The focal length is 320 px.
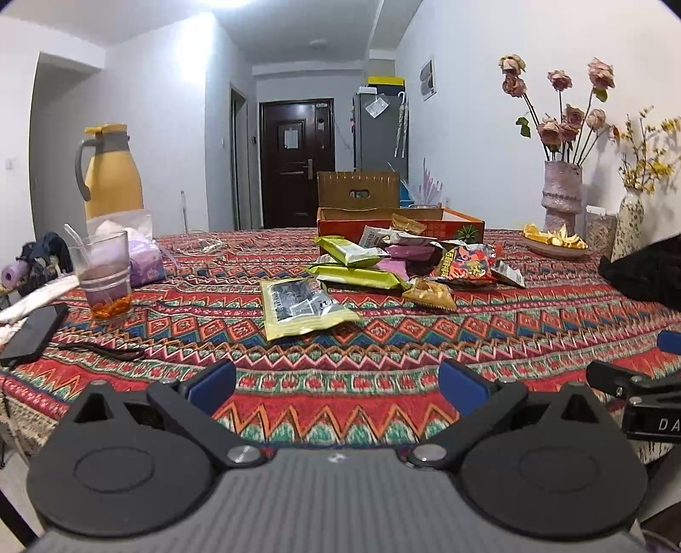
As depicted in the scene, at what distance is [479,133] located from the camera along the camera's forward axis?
1466 mm

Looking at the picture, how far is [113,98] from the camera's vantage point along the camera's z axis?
223.6 centimetres

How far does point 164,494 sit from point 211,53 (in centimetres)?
345.0

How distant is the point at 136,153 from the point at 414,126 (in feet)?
8.89

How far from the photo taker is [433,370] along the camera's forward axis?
0.795 ft

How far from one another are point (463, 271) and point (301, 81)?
4893mm

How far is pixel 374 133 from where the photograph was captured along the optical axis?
2969 millimetres

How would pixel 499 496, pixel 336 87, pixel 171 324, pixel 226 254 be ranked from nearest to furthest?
pixel 499 496 → pixel 171 324 → pixel 226 254 → pixel 336 87

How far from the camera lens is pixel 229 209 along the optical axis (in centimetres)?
340.8

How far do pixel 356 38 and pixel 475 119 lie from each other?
2730 millimetres

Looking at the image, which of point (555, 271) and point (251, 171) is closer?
point (555, 271)

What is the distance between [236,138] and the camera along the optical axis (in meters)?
3.60

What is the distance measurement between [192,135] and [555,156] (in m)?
2.83

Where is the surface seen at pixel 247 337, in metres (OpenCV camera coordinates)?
(-0.090, 0.054, 0.303)

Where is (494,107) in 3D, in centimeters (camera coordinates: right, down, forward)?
(76.0, -85.9, 124.3)

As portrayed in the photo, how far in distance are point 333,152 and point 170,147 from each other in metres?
2.69

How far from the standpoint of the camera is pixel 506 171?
1.25 meters

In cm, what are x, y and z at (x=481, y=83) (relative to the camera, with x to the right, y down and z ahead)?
(75.4, -105.7, 131.5)

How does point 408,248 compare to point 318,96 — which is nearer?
point 408,248

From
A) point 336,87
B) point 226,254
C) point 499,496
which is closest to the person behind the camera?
point 499,496

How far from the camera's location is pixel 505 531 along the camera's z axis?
0.03 meters

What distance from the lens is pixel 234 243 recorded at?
0.72 meters

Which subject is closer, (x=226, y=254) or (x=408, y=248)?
(x=408, y=248)
